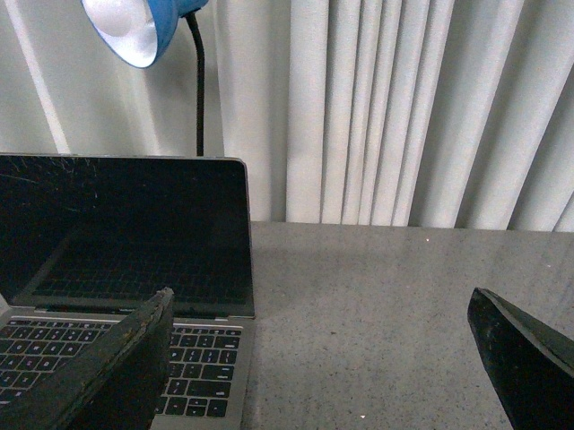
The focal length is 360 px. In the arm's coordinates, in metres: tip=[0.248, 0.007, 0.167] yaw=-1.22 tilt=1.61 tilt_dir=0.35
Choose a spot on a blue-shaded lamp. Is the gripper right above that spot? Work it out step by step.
Blue-shaded lamp: pixel (147, 27)
Where the gripper would land: below the image
Error right in the image ≈ -0.149 m
Error up in the image ≈ 0.324 m
Image right, in the arm's axes = (cos(yaw), sin(yaw)) = (cos(-1.22), sin(-1.22)) = (0.344, -0.939)
Image up, in the arm's axes = (-sin(yaw), cos(yaw)) = (0.939, 0.344)
Move = error right × image right + error up × image up = -0.149 × (0.344, -0.939) + 0.324 × (0.939, 0.344) = (0.253, 0.251) m
Target = tip + move = (0.248, 0.007) + (0.253, 0.251) = (0.501, 0.258) m
Distance to move = √(0.253² + 0.251²) = 0.356 m
Lined up (within 0.02 m)? 0.356 ≥ 0.02, so no
